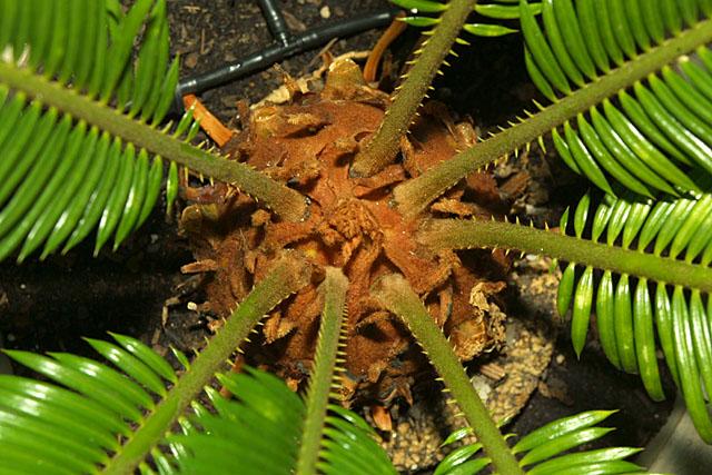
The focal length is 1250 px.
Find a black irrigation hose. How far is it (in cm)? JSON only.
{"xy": [280, 49], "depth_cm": 53.4}
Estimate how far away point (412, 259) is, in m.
0.437
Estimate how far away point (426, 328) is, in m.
0.423
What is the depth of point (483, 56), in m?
0.542
